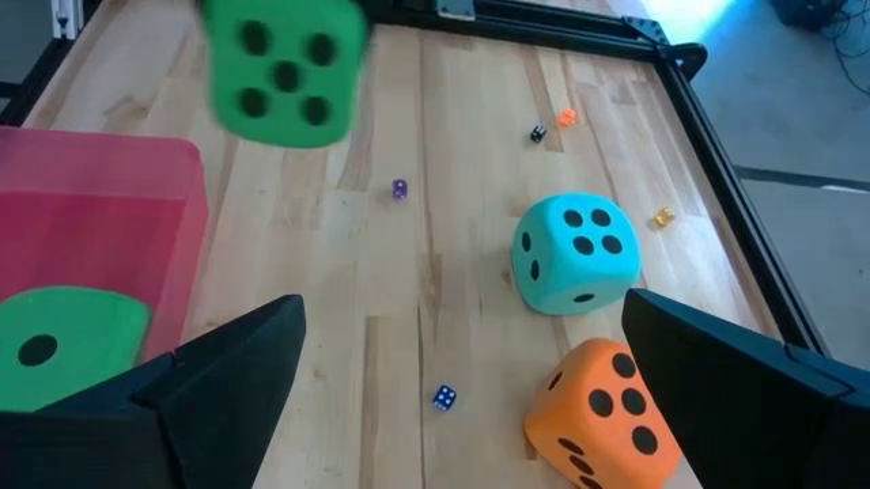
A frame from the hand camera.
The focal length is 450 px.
**Does nudging the teal die at (575,253) on its right side, as the camera sees it, move it closer or farther, relative to the green die at (288,42)?**
closer

**If a flashlight at the green die at (288,42) were aimed straight at the teal die at (575,253), which way across the photo would its beam point, right or left?**
right

**If an editor dragged the two together until they overlapped, respecting occlusion by depth, which of the green die at (288,42) or the teal die at (575,253) would stay fully visible?**
the green die

**When painting this scene from back to front, would the teal die at (575,253) be painted after the green die at (288,42)?**
no

**Which side edge, right or left, would the pink tray at (103,211) leave the frame through if it took the shortest horizontal path out?**
left

**If the camera pans steadily, which direction, right or left, makes the pink tray at (103,211) drop out of view soonest?**
right

